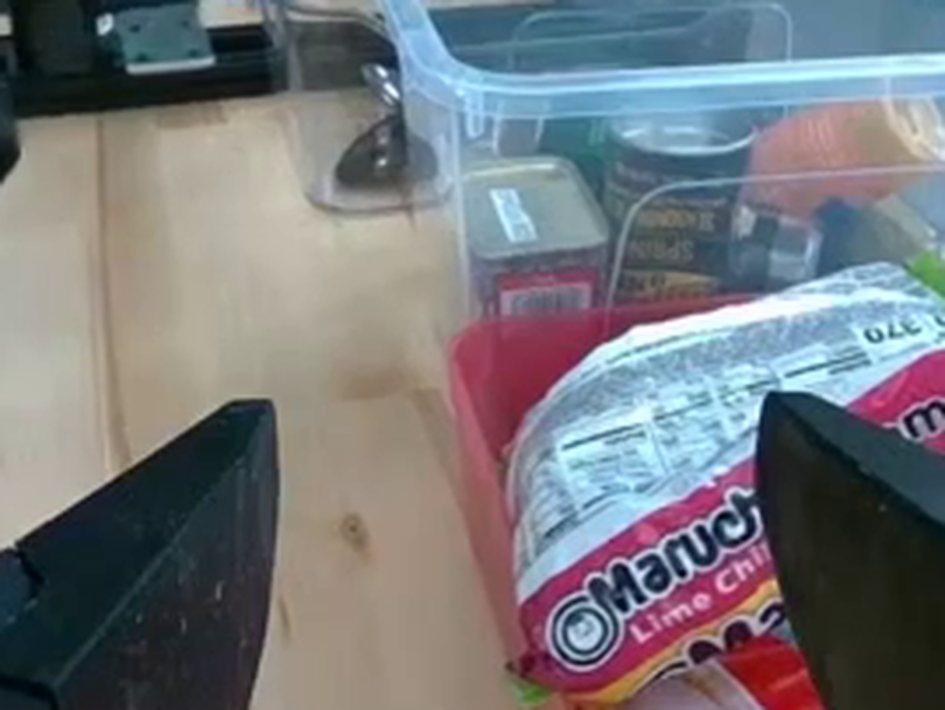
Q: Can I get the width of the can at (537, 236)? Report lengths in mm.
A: 46 mm
